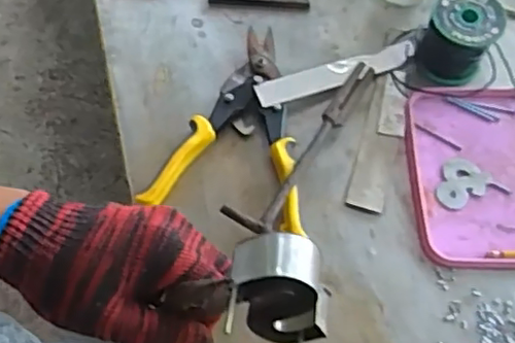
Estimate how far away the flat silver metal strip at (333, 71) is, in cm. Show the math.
Edges: (256, 98), (412, 54)
Real size ≈ 16.6 cm
Size in the image = √((412 - 256)² + (98 - 54)²) = 162 px
Focal length ≈ 630 px
Distance = focal length × real size / size in the image = 630 × 16.6 / 162 = 64.6 cm
